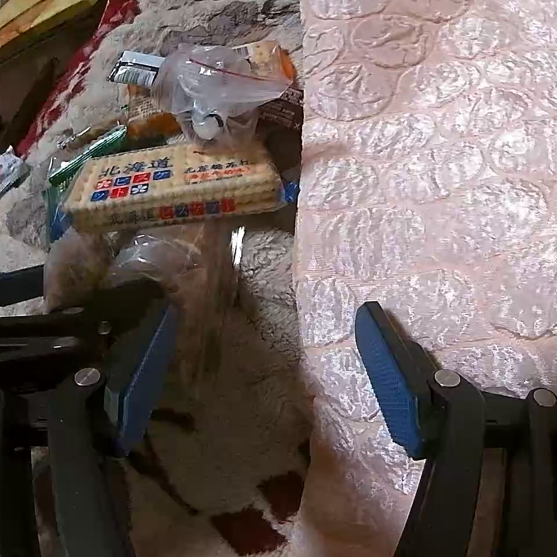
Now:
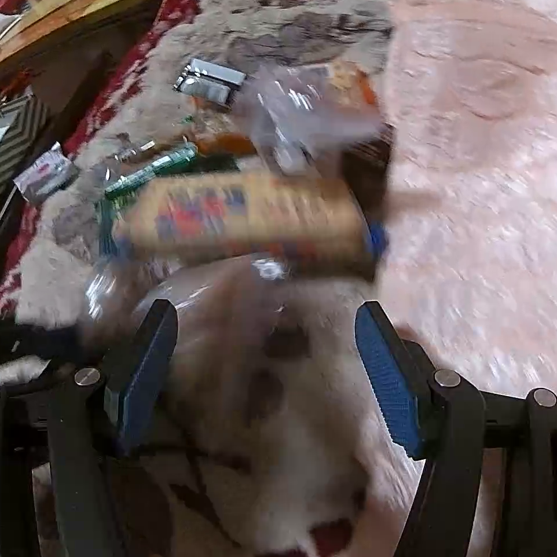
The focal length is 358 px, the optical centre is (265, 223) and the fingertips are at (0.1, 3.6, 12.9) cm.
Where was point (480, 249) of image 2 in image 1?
[389, 185]
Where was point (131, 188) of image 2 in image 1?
[71, 171]
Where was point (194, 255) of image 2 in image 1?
[128, 224]
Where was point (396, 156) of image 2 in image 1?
[307, 114]
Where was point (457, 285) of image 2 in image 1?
[368, 220]
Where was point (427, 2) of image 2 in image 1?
out of view
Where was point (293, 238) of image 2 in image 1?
[214, 198]
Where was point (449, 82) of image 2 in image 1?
[349, 39]
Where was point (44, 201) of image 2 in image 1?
out of view
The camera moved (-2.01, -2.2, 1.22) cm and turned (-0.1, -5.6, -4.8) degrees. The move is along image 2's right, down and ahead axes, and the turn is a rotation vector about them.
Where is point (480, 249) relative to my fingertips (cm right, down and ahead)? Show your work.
In image 1: (389, 185)
Lens distortion: too large to triangulate
Estimated depth ≈ 12.4 cm
Right of the camera ≈ 8.6 cm
Down from the camera ≈ 1.0 cm
Offset = (right, down, depth) − fingertips = (8.6, 1.0, 12.4) − (0.1, 3.6, 12.9) = (8.5, -2.6, -0.5) cm
Is that point where the fingertips would close? no
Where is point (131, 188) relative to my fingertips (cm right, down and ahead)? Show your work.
In image 1: (71, 171)
Lens distortion: too large to triangulate
Estimated depth ≈ 20.0 cm
Right of the camera ≈ -7.9 cm
Down from the camera ≈ -2.1 cm
Offset = (right, down, depth) − fingertips = (-7.9, -2.1, 20.0) − (0.1, 3.6, 12.9) = (-8.0, -5.7, 7.1) cm
Is that point where the fingertips would close? no
